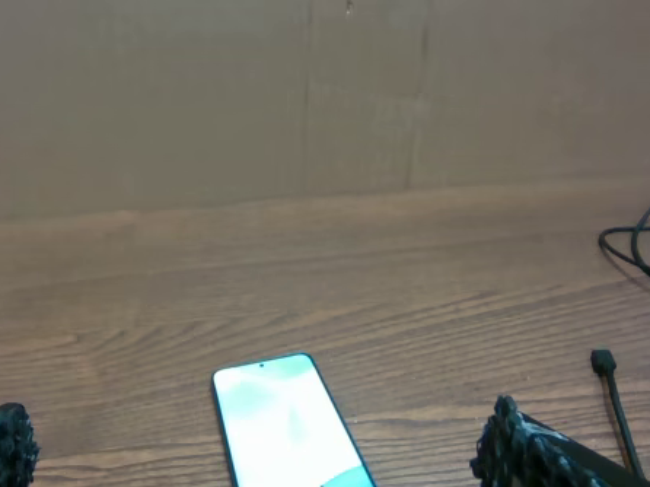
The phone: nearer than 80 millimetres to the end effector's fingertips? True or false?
False

